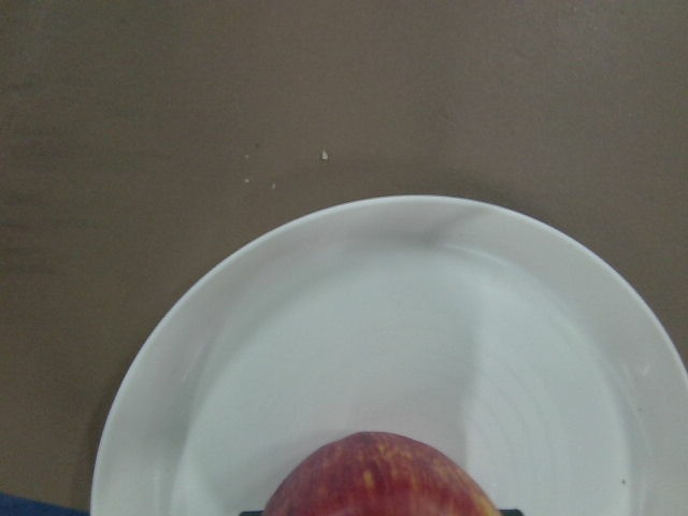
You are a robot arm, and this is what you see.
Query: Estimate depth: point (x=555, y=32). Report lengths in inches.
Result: In this image, the depth of point (x=555, y=32) is roughly 7.6 inches.
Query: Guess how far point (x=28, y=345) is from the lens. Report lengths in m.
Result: In camera coordinates, point (x=28, y=345) has a depth of 0.176 meters.
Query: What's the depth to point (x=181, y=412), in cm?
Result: The distance from the camera to point (x=181, y=412) is 17.3 centimeters.
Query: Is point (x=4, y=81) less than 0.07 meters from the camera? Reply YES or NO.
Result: NO
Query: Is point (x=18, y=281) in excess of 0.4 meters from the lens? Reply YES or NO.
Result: NO
